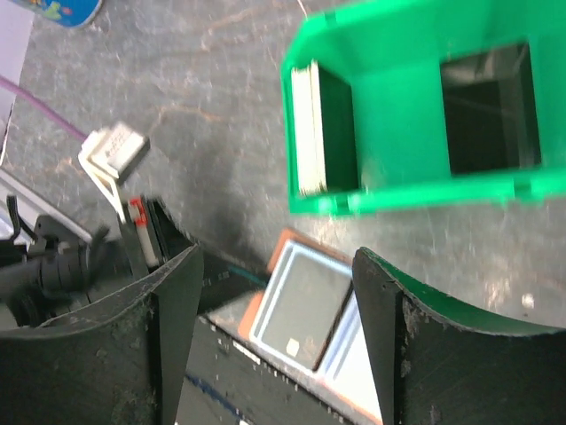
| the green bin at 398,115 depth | 265mm |
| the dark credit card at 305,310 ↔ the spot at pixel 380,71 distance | 200mm |
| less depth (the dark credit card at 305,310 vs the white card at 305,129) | the white card |
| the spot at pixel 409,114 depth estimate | 262mm |
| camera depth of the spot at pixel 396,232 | 266mm |
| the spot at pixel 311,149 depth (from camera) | 235mm |
